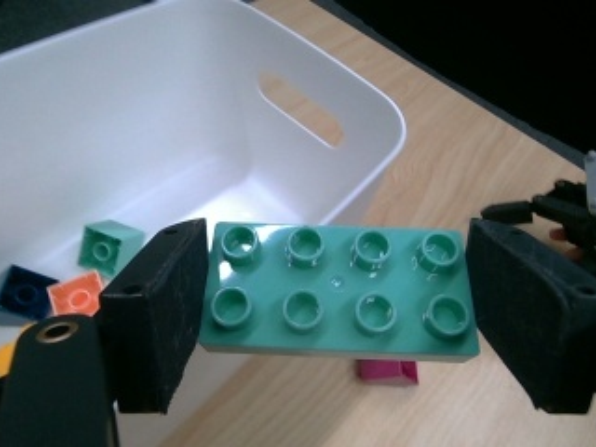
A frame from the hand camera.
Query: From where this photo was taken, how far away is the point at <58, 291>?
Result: about 10.2 inches
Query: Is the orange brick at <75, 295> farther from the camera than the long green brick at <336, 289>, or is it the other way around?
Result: the orange brick
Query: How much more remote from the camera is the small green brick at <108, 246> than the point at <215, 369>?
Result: about 2.8 inches
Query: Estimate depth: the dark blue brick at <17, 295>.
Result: about 10.2 inches
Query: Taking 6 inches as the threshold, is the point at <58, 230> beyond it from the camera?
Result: yes
